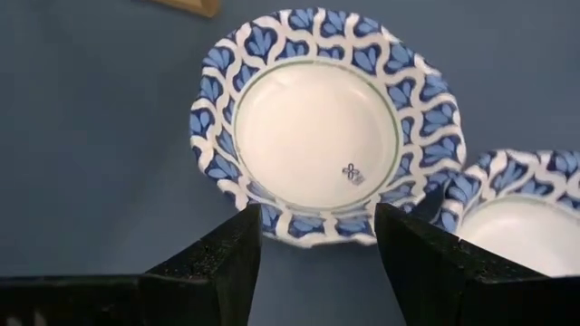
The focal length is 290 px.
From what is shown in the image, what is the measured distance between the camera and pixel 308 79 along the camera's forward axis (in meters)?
0.262

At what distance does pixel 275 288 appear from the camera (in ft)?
0.679

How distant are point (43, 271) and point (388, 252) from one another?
233 mm

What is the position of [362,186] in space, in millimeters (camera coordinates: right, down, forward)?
(56, 17, 235)

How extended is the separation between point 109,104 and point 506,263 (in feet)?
0.988

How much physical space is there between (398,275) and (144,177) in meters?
0.213

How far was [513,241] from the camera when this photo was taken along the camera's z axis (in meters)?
0.222

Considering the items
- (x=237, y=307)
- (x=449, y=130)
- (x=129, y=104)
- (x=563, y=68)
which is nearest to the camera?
(x=237, y=307)

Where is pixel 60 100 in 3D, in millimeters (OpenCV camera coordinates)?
(-208, -59, 260)

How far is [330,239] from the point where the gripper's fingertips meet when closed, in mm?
66

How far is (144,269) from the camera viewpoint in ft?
0.674

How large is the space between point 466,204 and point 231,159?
6.29 inches

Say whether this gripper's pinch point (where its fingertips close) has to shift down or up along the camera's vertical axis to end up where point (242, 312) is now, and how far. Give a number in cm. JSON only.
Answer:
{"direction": "down", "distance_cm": 2.1}

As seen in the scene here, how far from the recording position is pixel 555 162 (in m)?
0.200

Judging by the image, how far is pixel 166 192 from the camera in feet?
0.759

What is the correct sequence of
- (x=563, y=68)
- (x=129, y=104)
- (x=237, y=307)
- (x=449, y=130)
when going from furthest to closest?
(x=563, y=68), (x=129, y=104), (x=449, y=130), (x=237, y=307)

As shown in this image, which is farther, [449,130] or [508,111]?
[508,111]

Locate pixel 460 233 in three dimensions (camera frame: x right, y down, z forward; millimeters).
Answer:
(119, 47, 206)

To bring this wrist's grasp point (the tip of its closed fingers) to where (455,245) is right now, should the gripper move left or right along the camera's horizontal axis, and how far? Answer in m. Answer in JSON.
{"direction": "right", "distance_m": 0.030}

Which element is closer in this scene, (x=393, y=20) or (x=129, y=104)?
(x=129, y=104)

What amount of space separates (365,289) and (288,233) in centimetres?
8.5

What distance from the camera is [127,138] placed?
0.818 ft

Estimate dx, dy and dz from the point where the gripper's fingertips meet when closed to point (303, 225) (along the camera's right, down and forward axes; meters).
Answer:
(-0.004, 0.017, 0.066)

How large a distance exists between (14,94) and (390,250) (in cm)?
33.6

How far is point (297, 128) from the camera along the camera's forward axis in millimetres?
251

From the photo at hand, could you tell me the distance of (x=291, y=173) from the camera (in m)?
0.231

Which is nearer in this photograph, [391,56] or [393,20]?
[391,56]
